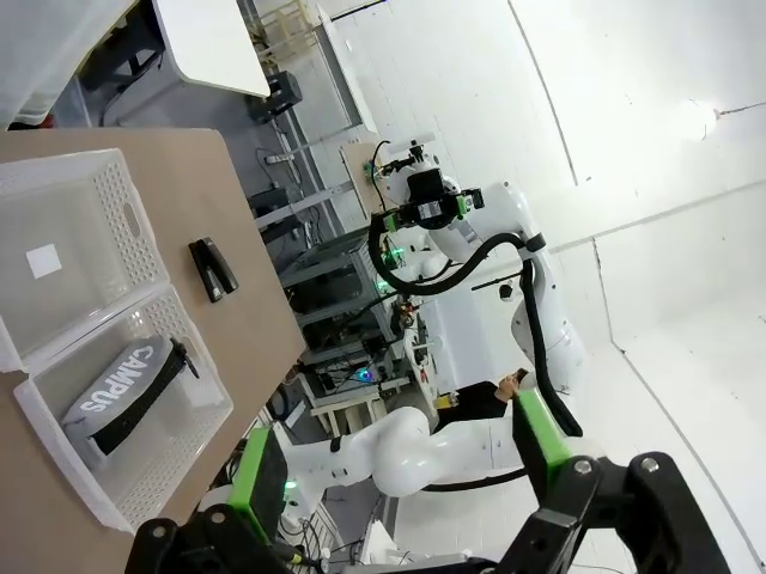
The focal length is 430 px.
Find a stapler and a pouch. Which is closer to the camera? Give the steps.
Stapler: pixel (212, 268), depth ≈ 72.3 cm
Pouch: pixel (127, 383), depth ≈ 47.0 cm
Comparison: 47.0 < 72.3
Closer to the camera: pouch
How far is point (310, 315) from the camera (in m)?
2.534
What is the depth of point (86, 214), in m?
0.533
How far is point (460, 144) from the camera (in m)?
3.735
